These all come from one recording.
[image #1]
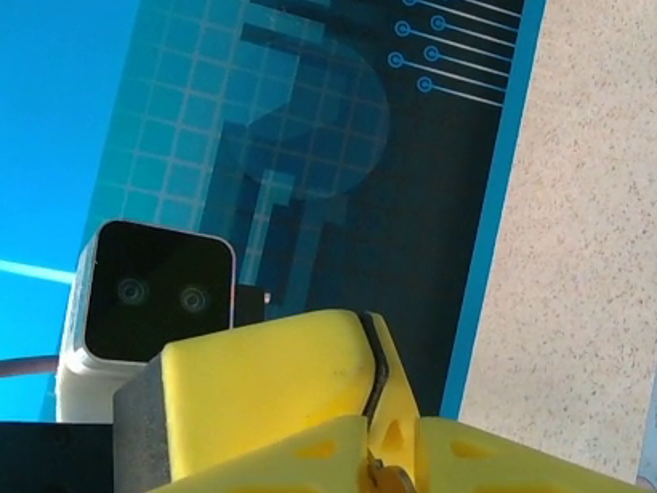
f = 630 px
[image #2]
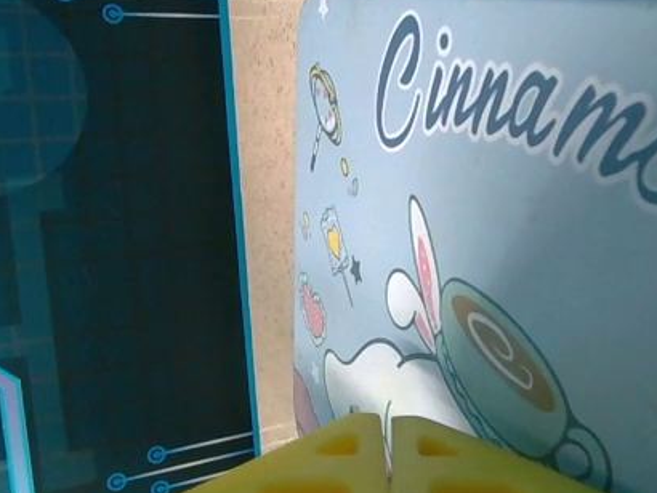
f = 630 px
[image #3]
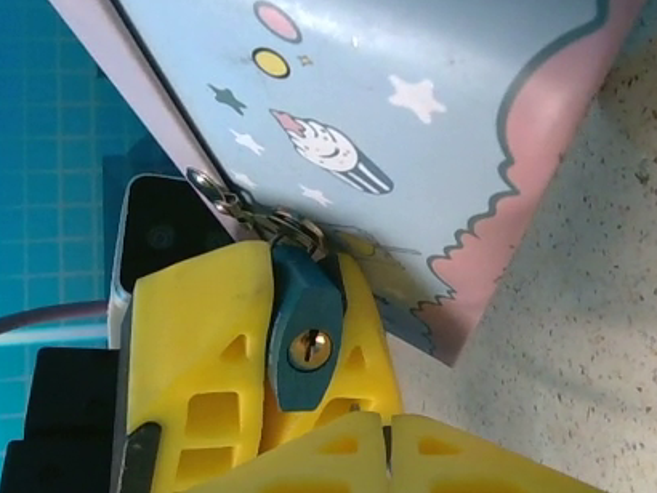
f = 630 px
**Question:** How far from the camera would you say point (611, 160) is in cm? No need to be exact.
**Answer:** About 22cm

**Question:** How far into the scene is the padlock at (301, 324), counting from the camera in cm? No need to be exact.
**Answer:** About 11cm

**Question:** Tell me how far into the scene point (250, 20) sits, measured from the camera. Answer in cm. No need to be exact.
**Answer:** About 7cm

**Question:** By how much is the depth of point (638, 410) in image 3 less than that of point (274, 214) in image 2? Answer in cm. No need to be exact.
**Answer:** 25cm

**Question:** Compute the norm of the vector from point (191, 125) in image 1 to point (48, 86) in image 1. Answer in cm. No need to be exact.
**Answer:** About 14cm

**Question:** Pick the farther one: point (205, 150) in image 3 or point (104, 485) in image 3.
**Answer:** Point (104, 485) in image 3

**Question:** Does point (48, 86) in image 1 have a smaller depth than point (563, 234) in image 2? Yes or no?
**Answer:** No

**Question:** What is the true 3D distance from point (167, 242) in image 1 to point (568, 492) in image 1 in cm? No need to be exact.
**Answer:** About 15cm

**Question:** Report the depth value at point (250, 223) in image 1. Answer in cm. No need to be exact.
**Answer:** About 68cm

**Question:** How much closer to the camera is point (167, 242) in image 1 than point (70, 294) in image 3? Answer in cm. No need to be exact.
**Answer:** 51cm

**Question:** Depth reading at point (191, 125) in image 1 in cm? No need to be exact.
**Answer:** About 67cm

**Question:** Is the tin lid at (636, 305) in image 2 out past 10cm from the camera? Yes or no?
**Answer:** No

